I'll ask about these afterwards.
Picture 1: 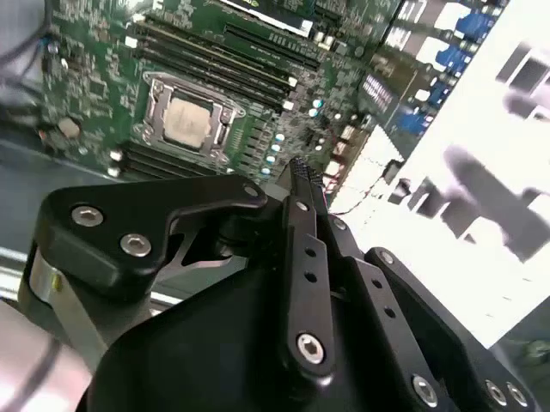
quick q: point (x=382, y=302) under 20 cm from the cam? Yep.
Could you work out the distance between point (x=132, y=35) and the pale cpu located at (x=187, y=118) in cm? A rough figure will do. About 6 cm.
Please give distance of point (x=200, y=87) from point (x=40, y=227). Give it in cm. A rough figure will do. About 17 cm.
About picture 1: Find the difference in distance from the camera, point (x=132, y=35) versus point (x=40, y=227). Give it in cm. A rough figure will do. About 13 cm.
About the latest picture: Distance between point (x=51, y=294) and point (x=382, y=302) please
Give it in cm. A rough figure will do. About 8 cm.
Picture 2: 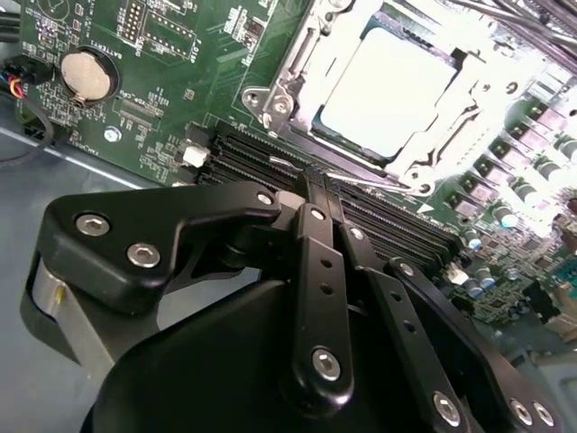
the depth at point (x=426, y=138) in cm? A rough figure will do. About 16 cm.
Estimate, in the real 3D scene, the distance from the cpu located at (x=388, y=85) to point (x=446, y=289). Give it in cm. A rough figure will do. About 11 cm.
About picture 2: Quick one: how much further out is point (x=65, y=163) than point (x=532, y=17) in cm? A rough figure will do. About 3 cm.
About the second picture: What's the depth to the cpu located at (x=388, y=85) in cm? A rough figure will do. About 14 cm.
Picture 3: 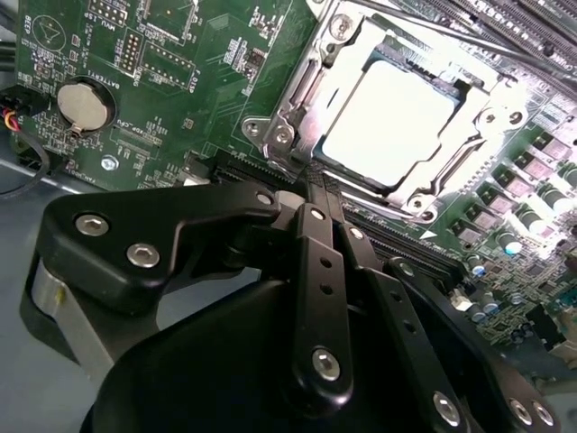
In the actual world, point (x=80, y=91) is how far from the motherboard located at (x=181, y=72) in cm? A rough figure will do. About 4 cm.
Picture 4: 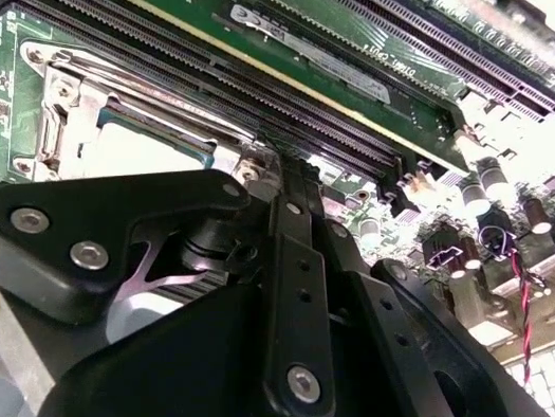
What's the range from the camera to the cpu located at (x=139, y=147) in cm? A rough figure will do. About 15 cm.
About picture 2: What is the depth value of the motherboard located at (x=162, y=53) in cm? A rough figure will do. About 15 cm.
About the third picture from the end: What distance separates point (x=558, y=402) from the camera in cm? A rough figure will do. About 17 cm.
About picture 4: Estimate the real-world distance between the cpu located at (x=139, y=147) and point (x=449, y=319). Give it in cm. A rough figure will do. About 11 cm.
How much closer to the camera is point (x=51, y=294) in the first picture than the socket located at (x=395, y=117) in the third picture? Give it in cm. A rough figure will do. 7 cm.
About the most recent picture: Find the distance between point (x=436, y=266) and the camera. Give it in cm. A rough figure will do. About 18 cm.
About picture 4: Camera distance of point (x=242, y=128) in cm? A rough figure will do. About 15 cm.
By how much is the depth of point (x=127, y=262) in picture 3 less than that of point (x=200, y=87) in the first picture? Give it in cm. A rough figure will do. 15 cm.
